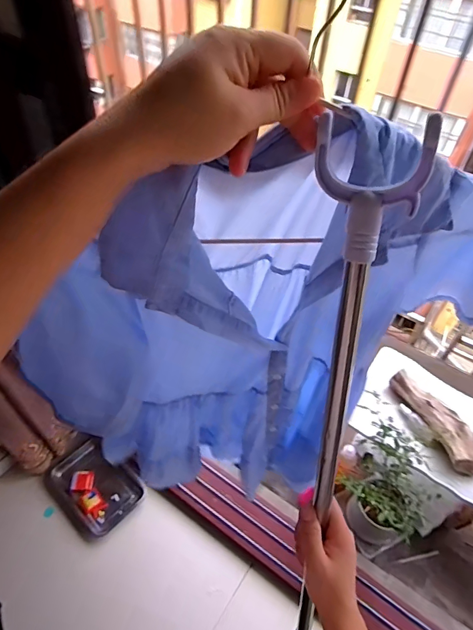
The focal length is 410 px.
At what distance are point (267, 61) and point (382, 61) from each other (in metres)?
1.117

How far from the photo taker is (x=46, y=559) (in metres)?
1.234

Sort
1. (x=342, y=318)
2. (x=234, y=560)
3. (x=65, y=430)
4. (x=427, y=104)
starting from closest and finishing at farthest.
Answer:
(x=342, y=318) < (x=427, y=104) < (x=234, y=560) < (x=65, y=430)

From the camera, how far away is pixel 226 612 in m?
1.151

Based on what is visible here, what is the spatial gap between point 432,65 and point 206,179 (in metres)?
1.119

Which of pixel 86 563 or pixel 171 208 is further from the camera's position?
pixel 86 563

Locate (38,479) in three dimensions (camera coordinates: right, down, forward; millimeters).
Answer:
(-647, 538, 1332)

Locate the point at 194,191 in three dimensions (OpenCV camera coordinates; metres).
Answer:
(-0.029, -0.086, 0.282)

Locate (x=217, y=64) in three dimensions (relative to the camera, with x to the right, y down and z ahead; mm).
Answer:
(-10, -128, 209)

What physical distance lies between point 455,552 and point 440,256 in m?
1.401

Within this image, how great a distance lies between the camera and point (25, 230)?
0.220 m

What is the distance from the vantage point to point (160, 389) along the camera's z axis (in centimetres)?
54.2

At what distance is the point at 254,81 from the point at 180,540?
134.5 centimetres

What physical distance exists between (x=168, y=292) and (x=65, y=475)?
1.276 meters

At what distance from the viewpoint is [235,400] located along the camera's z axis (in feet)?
1.920

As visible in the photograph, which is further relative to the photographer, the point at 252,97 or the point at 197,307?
the point at 197,307

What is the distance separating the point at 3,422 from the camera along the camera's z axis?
1134mm

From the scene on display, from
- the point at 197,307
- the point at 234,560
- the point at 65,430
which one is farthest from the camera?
the point at 65,430

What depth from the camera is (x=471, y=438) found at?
1233mm

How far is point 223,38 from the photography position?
21.1cm

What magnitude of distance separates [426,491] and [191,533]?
0.716m

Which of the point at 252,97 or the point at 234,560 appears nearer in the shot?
the point at 252,97

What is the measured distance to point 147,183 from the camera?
0.269 metres
